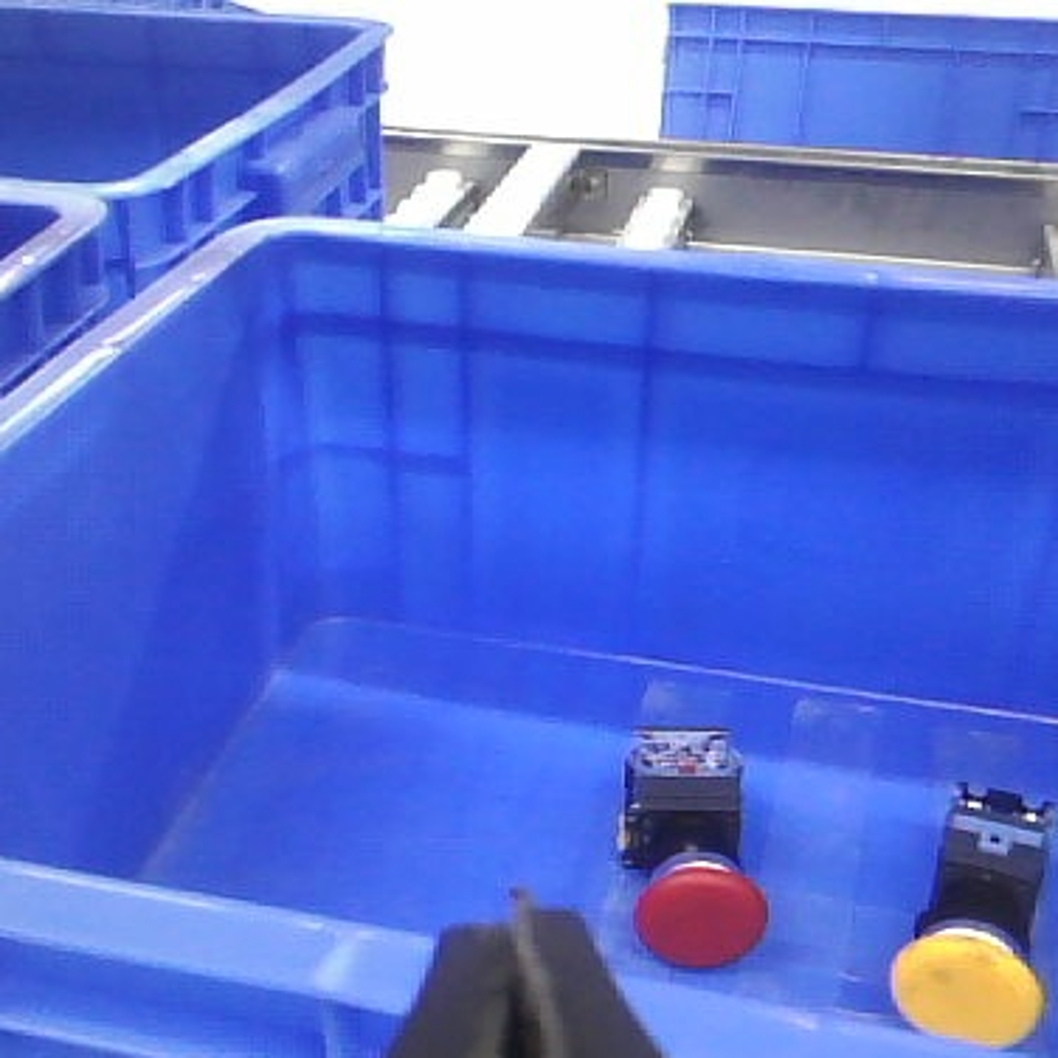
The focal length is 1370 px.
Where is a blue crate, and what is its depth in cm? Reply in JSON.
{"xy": [780, 77], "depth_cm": 108.3}
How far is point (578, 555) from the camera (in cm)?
48.5
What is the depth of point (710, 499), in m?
0.46
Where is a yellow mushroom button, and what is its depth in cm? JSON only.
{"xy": [960, 983], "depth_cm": 35.5}
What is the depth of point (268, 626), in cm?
49.5
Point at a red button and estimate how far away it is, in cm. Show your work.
Position in the image: (704, 913)
Edges: (637, 914), (766, 914)
Span in the image = 766 - 637 = 129 px
Actual span ~ 3.6 cm
Depth = focal length * actual span / span in the image = 1370 * 3.6 / 129 = 38.2 cm
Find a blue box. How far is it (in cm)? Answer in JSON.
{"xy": [254, 654], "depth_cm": 48.5}
